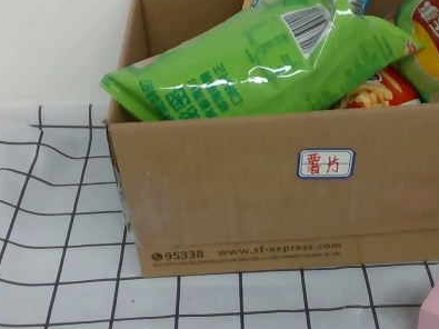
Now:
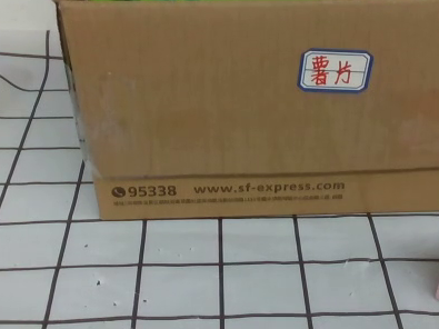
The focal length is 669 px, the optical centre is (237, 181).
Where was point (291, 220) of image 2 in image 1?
[299, 272]
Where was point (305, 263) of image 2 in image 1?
[310, 311]
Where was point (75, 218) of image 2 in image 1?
[122, 276]
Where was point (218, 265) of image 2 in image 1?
[239, 314]
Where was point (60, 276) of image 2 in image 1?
[114, 327]
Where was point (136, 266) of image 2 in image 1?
[173, 317]
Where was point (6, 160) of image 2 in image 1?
[63, 225]
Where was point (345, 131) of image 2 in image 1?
[337, 206]
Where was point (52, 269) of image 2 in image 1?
[107, 322]
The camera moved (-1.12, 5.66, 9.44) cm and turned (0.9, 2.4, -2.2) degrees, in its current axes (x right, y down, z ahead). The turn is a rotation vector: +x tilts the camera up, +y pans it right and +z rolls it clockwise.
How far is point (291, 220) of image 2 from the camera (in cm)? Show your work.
In image 1: (299, 272)
Lens distortion: small
With the camera's turn undone = (299, 272) rotated by (-0.9, -2.4, 2.2) degrees = (267, 284)
Disparity in y = 284 - 220 = 64 px
Pixels from centre = 284 - 181 = 103 px
Depth = (focal length * move down - pixels from centre * move ahead) / disparity = (669 * 5.66 - 103 * 9.44) / 64 = (3786.54 - 972.32) / 64 = 2814.22 / 64 = 44.0 cm
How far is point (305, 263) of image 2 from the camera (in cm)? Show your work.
In image 1: (310, 311)
Lens distortion: small
With the camera's turn undone = (310, 311) rotated by (-0.9, -2.4, 2.2) degrees = (277, 324)
Disparity in y = 324 - 263 = 61 px
Pixels from centre = 324 - 181 = 143 px
Depth = (focal length * move down - pixels from centre * move ahead) / disparity = (669 * 5.66 - 143 * 9.44) / 61 = (3786.54 - 1349.92) / 61 = 2436.62 / 61 = 39.9 cm
